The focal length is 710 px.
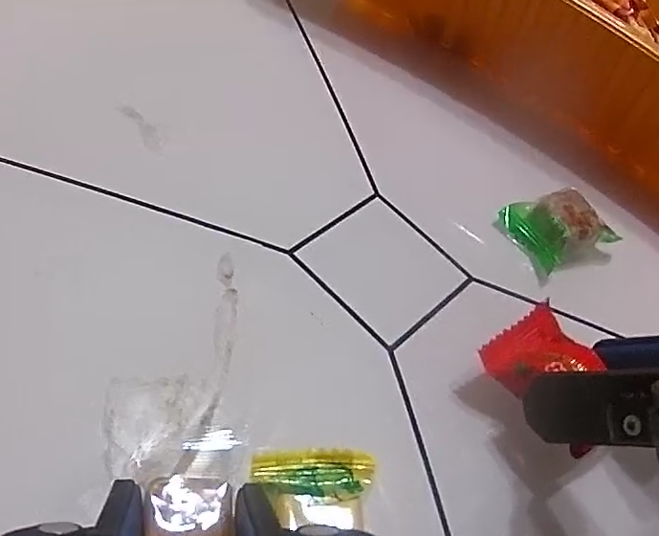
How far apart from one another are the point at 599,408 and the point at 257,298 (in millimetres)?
105

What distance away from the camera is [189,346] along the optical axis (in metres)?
0.199

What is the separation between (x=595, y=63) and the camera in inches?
10.57

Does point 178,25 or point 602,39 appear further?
point 178,25

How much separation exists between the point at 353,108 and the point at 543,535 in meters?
0.173

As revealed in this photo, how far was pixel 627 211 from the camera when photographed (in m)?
0.287

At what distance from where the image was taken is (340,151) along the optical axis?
0.263 metres

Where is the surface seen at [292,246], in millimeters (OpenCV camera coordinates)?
(-12, -7, 230)

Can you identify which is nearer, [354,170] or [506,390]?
[506,390]

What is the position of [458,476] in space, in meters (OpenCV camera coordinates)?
(0.038, 0.058, 0.196)

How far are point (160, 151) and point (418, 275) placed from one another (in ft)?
0.321

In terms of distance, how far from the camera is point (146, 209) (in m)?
0.226

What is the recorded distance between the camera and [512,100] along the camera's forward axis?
0.312 m

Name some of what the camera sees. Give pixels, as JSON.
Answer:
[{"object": "clear-wrapped amber snack", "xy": [187, 524]}]

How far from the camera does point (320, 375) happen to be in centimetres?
20.4

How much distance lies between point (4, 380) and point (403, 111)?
0.186m

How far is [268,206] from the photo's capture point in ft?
0.783

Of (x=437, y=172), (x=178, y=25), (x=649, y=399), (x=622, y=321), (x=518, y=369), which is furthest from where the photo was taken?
(x=178, y=25)
